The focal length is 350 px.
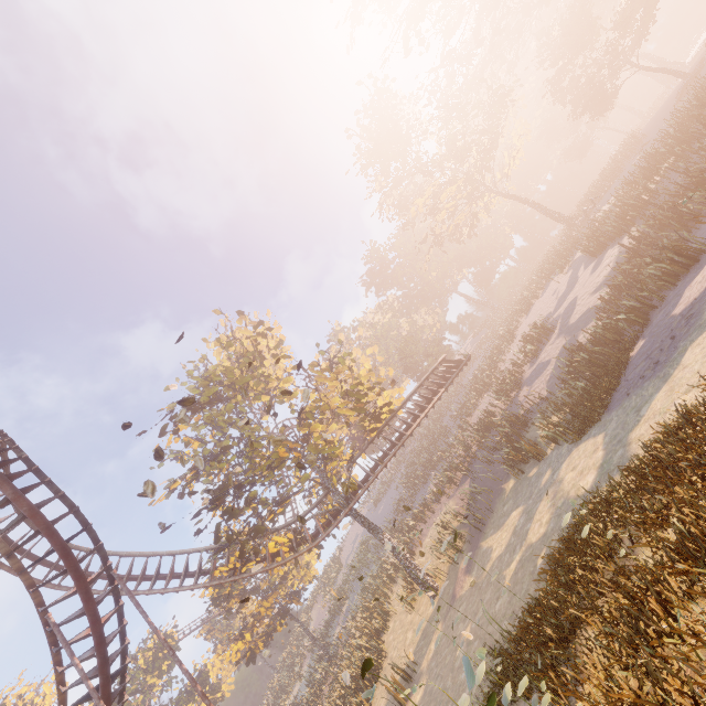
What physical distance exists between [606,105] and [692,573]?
4455 cm

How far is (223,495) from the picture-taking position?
53.6 feet

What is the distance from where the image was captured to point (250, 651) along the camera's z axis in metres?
31.2

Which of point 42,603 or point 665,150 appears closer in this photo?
point 42,603

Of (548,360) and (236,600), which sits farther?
(236,600)

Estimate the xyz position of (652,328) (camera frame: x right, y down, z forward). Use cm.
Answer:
(1072, -89, 1264)

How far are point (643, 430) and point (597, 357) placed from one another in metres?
10.0

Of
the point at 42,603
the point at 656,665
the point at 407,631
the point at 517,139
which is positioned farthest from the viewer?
the point at 517,139

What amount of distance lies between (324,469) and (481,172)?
31.7 m

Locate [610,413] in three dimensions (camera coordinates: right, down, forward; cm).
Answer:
(836, 195, 1146)

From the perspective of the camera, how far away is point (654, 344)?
448 inches

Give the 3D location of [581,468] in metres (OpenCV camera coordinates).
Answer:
(7.08, 3.57, 10.92)

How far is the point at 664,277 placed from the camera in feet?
43.8

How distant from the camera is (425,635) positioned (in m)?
17.4

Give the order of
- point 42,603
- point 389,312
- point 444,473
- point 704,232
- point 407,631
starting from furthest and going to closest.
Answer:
point 389,312
point 444,473
point 407,631
point 704,232
point 42,603

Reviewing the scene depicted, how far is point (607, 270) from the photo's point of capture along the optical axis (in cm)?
2197

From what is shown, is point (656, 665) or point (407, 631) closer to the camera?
point (656, 665)

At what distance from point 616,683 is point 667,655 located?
2.67ft

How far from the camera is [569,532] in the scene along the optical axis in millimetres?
8125

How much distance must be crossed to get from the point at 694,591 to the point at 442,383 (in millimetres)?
23508

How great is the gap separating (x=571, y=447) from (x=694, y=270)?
7.31 metres

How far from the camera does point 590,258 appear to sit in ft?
86.1

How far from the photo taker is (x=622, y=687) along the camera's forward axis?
4.62 meters
